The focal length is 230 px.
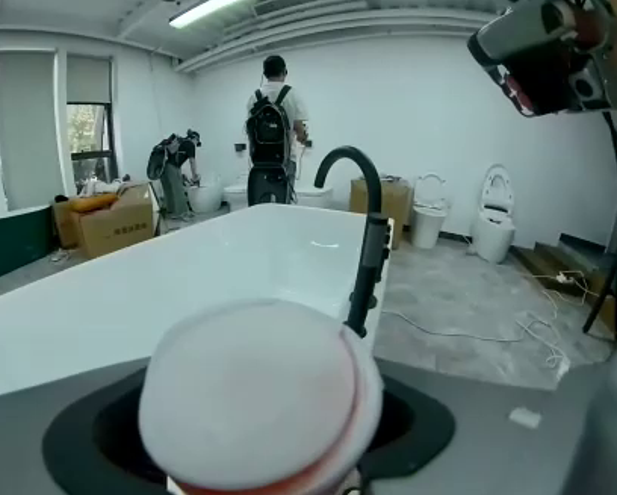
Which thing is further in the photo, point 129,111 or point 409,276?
point 129,111

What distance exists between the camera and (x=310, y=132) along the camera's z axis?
300.3 centimetres

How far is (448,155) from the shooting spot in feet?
8.46

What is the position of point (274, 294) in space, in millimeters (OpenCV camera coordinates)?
(-179, 256, 1217)

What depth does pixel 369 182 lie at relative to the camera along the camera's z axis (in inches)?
15.60

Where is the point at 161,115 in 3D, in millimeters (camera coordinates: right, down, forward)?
(-2224, -2154, 2829)

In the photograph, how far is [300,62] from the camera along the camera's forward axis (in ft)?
8.80

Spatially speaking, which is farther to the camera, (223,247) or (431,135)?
(431,135)

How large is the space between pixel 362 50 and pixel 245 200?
2.47 metres

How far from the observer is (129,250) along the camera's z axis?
55.8cm

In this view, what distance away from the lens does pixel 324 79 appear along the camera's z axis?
2.70 m

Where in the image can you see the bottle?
[256,433]

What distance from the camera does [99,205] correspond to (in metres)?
1.46

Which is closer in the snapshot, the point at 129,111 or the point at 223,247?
the point at 223,247

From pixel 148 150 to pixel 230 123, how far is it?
1385 millimetres

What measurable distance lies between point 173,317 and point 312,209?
0.85m

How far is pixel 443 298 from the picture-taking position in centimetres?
159.7

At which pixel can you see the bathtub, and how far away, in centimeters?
(68, 321), 36.5 centimeters

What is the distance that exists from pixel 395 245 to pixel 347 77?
2.17 meters
